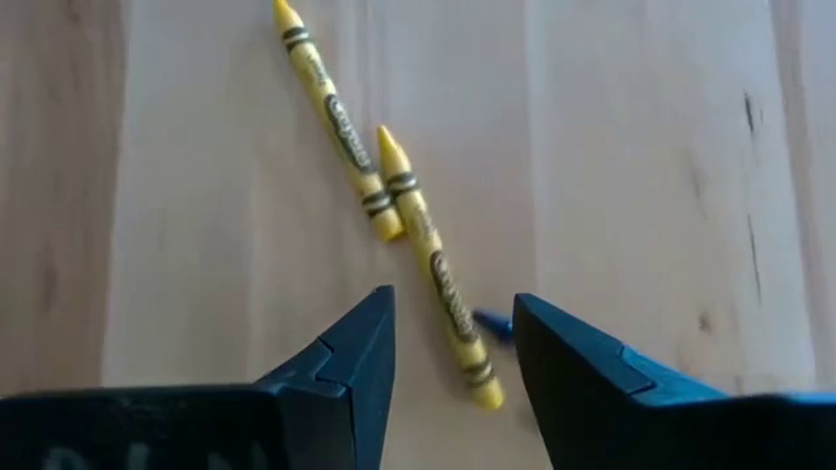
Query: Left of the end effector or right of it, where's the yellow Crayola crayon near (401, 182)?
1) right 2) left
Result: 2
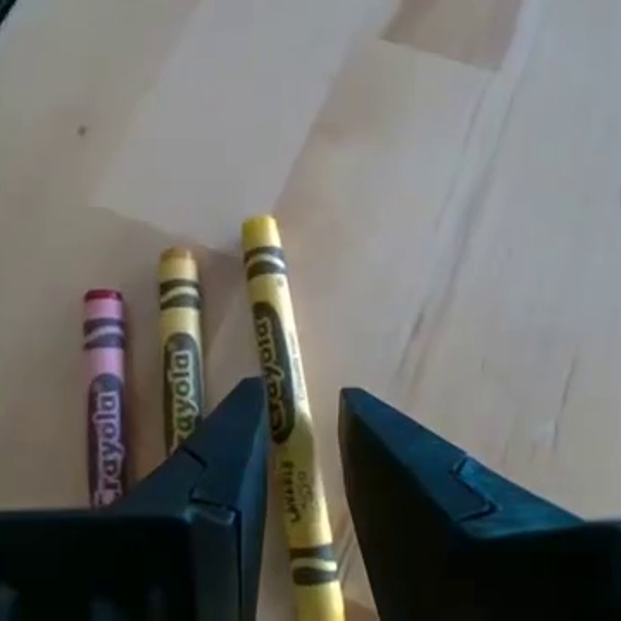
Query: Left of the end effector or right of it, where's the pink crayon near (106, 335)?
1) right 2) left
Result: 2
